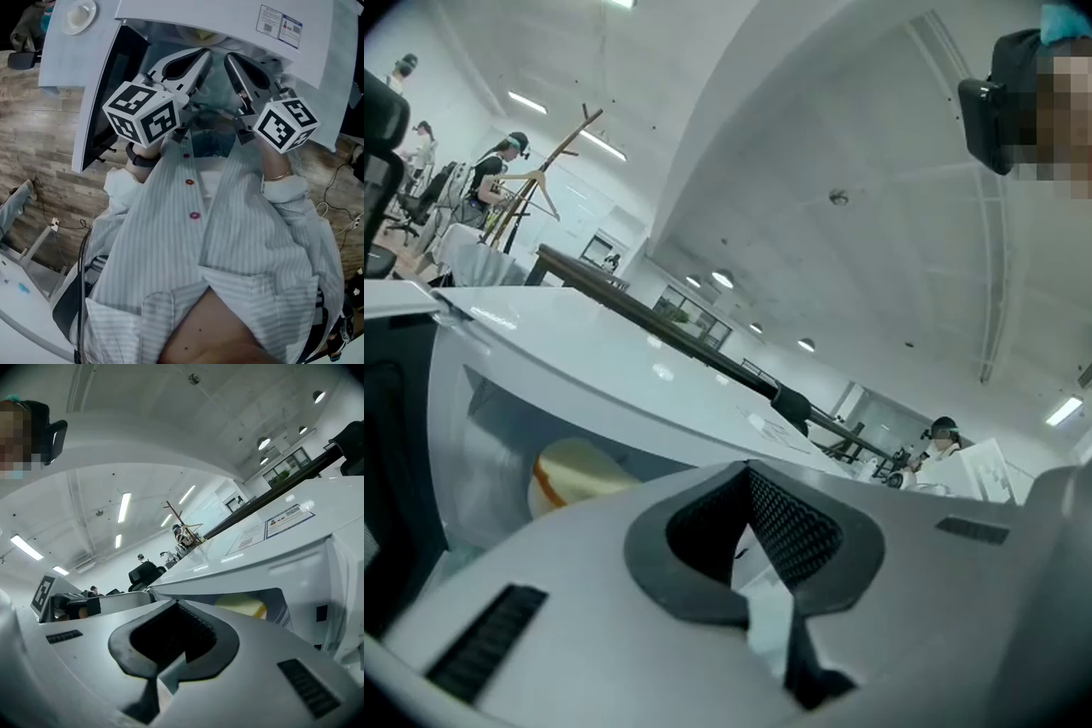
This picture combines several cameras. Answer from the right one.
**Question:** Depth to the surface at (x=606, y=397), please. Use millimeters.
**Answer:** 127 millimeters.

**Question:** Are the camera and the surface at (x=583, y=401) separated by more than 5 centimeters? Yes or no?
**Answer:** Yes.

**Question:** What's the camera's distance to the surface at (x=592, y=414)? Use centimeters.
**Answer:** 12.6 centimeters.

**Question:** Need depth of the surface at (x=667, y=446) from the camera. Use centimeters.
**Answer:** 15.5 centimeters.

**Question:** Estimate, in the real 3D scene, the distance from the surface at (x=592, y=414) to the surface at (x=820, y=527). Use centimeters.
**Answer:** 13.9 centimeters.

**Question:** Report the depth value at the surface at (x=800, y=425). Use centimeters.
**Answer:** 110.9 centimeters.

